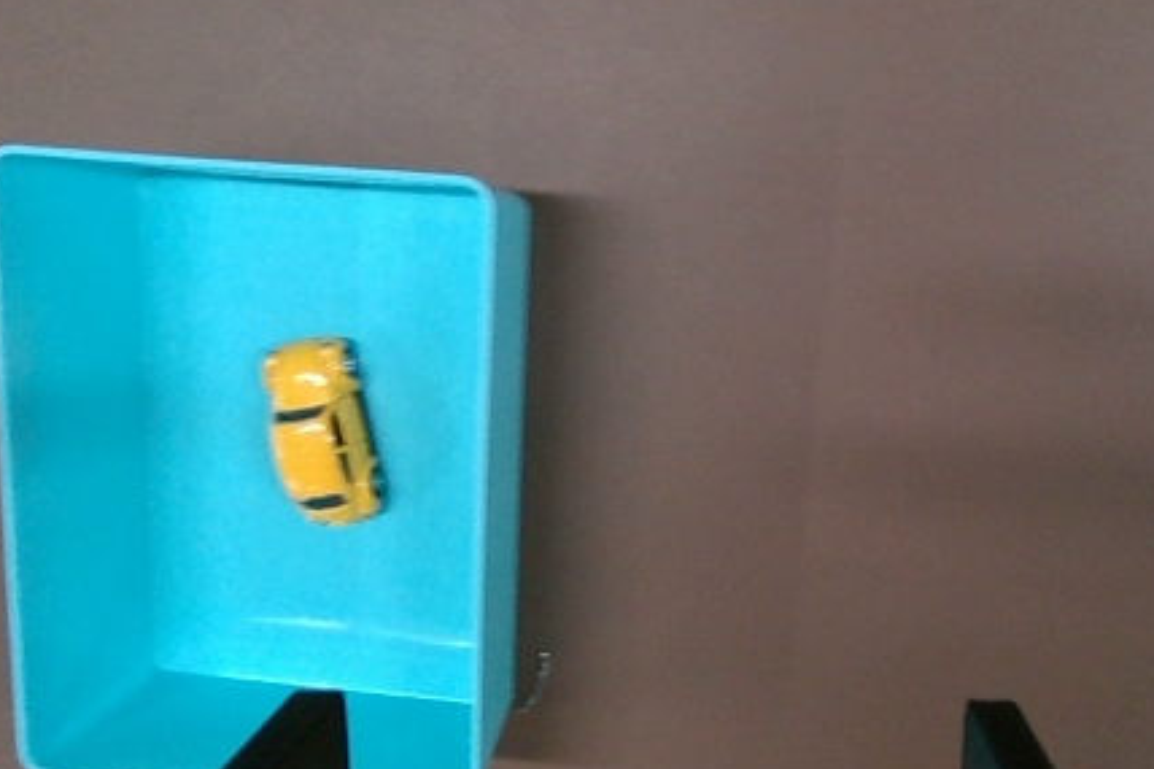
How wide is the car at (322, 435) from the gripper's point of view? around 5.0 cm
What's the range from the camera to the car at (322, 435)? around 55.7 cm
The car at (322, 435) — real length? around 10.4 cm
